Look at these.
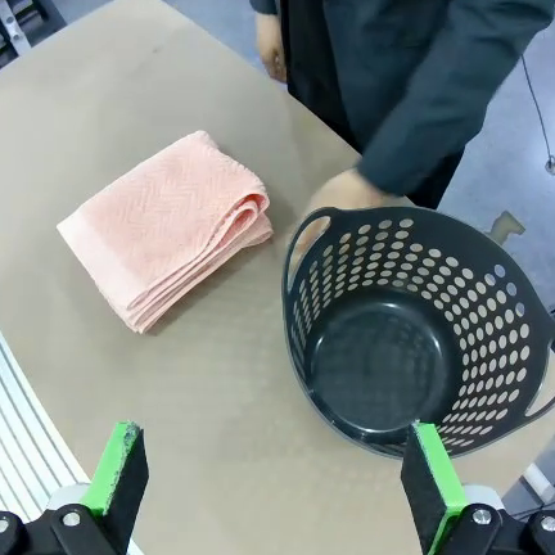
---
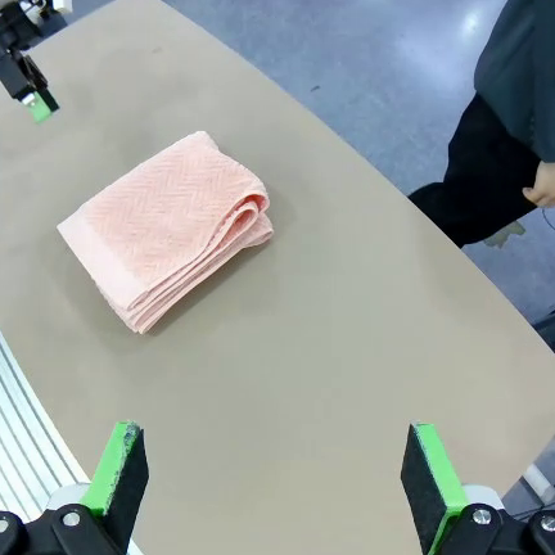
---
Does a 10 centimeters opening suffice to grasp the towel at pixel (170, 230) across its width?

Nope

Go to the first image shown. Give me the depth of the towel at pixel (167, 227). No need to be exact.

60 centimeters

